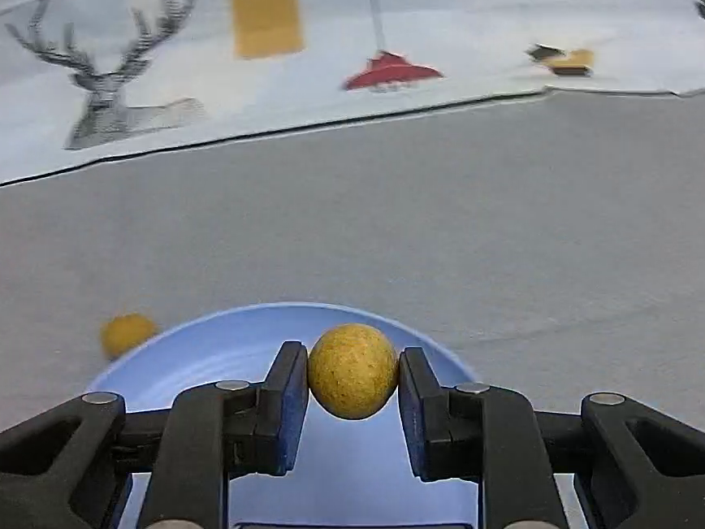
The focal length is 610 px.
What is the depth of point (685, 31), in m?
0.513
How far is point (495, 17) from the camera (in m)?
0.528
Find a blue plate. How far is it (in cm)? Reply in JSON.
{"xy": [352, 477], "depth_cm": 23.4}
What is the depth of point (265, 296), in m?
0.324
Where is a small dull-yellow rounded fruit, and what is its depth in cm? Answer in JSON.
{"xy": [352, 360], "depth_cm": 13.1}
